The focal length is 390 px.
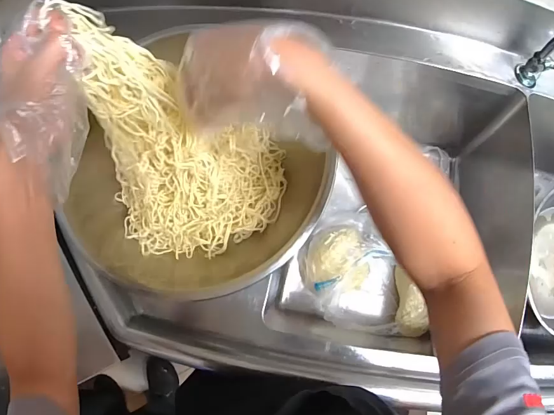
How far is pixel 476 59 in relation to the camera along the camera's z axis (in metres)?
0.57

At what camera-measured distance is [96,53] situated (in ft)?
0.79

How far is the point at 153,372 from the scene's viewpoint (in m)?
1.24

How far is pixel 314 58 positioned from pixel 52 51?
0.17 meters

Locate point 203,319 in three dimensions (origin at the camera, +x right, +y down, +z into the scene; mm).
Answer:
(-113, 184, 612)

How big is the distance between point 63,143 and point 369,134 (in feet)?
0.65

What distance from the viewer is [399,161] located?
0.24m

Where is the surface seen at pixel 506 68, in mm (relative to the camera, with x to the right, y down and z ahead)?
(419, -224, 563)

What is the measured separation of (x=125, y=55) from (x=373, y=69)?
0.74m

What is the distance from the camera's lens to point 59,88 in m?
0.20

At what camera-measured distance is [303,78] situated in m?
0.24

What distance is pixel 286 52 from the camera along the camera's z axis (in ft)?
0.79

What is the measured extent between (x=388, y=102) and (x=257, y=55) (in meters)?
0.80

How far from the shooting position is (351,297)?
849mm

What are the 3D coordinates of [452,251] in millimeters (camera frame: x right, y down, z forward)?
(128, 31, 258)

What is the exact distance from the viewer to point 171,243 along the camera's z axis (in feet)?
1.69
